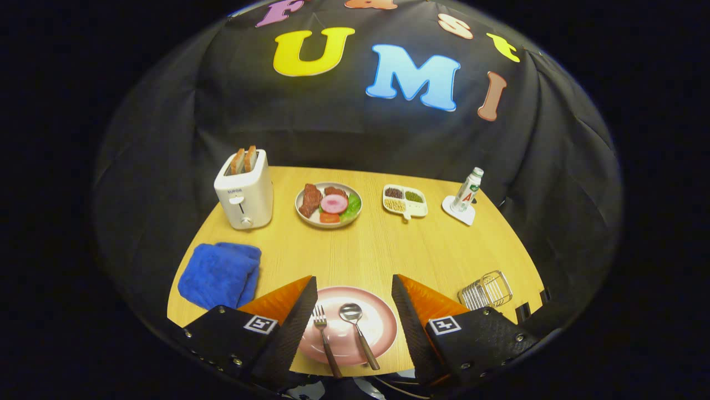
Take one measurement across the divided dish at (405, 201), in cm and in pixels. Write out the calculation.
Real size: about 17.2 cm
Edge pixels: (382, 198), (427, 207)
Apparent size = sqrt((427 - 382)^2 + (207 - 198)^2) = 46 px
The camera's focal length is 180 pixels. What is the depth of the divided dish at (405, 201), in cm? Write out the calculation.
Depth = focal length * real size / apparent size = 180 * 17.2 / 46 = 67.3 cm
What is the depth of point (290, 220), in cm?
50.6
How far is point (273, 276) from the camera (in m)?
0.348
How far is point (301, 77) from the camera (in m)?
0.461
